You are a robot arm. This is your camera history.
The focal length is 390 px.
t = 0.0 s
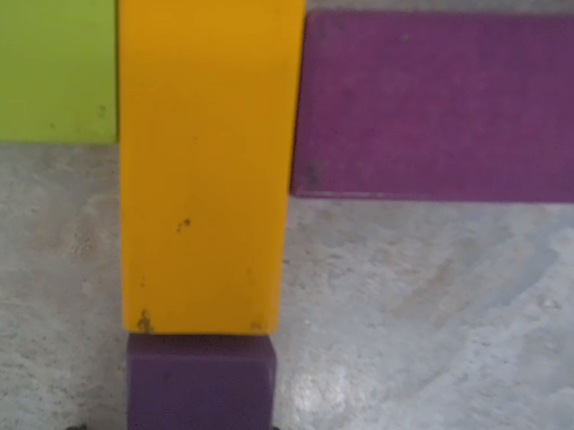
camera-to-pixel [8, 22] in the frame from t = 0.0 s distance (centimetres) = 5.0
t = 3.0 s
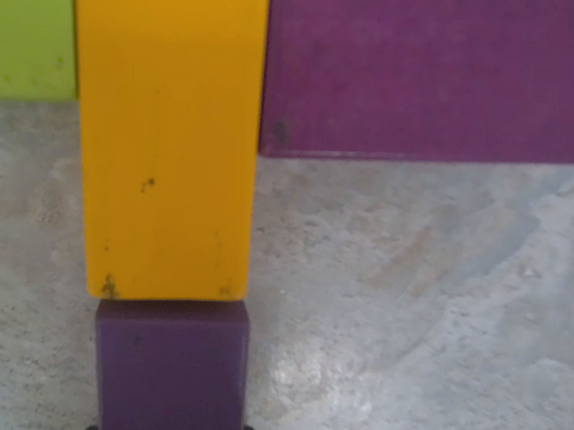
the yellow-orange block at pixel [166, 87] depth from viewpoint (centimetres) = 5.8
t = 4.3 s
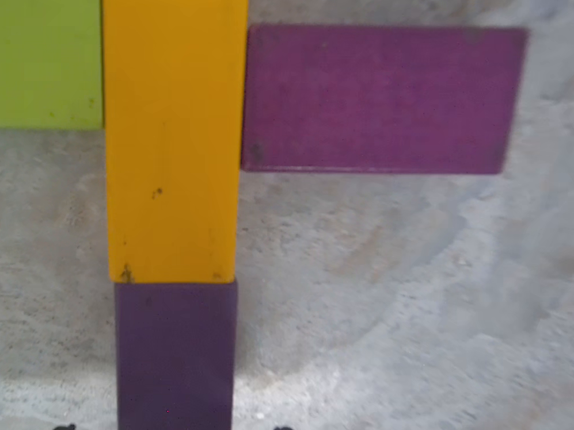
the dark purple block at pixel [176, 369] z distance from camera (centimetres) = 8.8
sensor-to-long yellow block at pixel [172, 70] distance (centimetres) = 7.5
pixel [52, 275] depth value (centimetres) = 8.8
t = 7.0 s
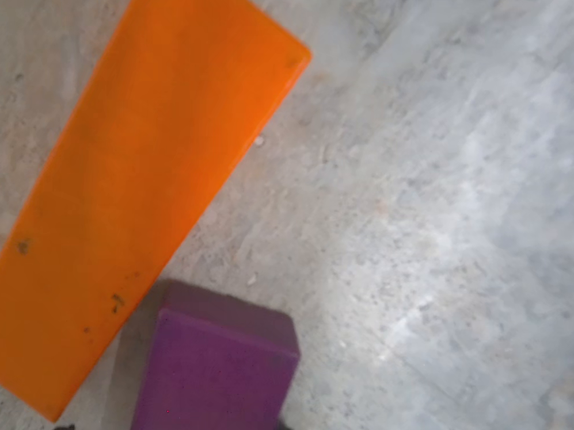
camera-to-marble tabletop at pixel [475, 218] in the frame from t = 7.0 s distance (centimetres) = 8.6
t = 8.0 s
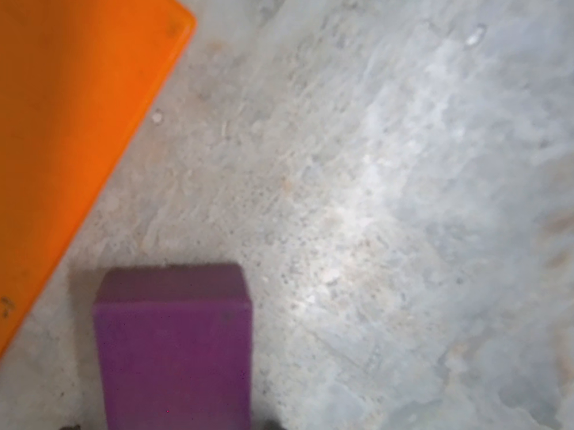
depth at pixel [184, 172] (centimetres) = 6.9
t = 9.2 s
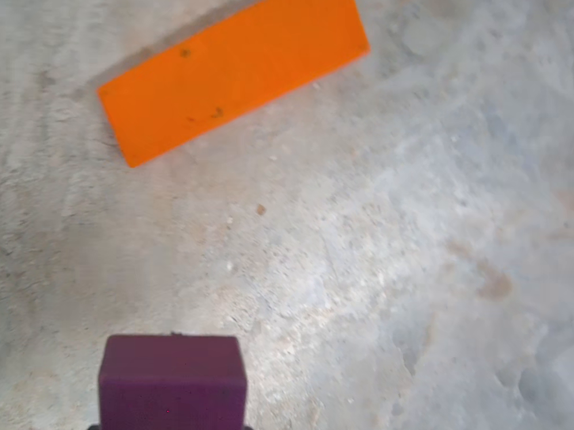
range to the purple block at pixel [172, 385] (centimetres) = 7.2
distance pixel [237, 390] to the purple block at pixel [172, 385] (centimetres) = 1.3
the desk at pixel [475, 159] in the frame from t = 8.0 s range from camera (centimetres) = 8.2
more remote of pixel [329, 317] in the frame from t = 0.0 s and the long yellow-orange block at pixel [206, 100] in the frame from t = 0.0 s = pixel [329, 317] in the frame from t = 0.0 s
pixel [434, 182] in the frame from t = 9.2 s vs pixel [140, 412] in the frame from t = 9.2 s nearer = pixel [140, 412] in the frame from t = 9.2 s
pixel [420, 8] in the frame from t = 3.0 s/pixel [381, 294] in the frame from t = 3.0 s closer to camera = pixel [420, 8] in the frame from t = 3.0 s
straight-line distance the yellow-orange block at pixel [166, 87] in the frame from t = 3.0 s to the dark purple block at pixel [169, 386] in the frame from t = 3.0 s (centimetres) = 5.0
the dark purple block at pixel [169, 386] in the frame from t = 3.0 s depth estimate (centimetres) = 6.9
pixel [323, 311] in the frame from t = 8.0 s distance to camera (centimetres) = 8.5
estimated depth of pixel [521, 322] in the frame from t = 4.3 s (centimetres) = 12.8
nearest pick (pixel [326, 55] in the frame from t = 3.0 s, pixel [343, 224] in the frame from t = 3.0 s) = pixel [326, 55] in the frame from t = 3.0 s
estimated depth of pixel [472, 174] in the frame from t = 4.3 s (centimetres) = 10.0
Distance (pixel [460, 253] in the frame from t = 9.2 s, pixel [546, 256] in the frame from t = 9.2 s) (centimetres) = 3.1
